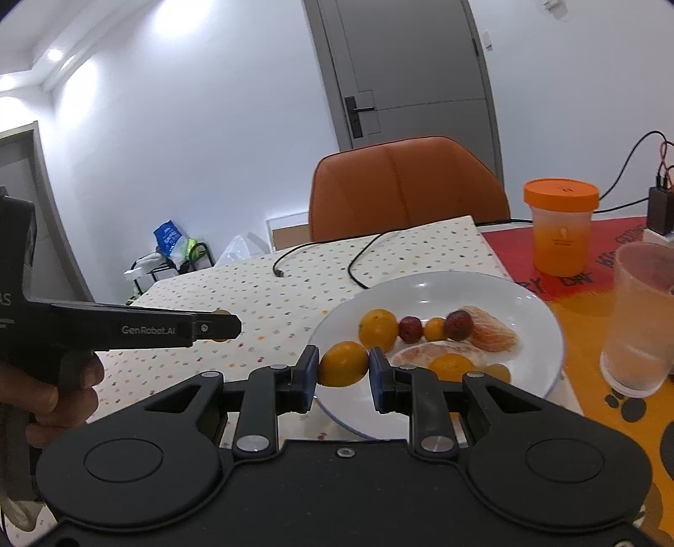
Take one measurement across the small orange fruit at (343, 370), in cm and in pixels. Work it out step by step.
Real size ≈ 1.8 cm
Opposite edges: (343, 341), (343, 386)
Size in pixels = 386 - 341 = 45 px
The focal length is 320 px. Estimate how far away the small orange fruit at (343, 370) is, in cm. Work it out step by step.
Depth = focal length * real size / size in pixels = 320 * 1.8 / 45 = 12.8 cm
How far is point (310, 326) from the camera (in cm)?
34.2
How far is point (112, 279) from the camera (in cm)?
216.0
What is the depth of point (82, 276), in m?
2.037
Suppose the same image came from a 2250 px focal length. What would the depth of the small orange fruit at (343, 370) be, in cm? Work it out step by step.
Depth = focal length * real size / size in pixels = 2250 * 1.8 / 45 = 90.0 cm
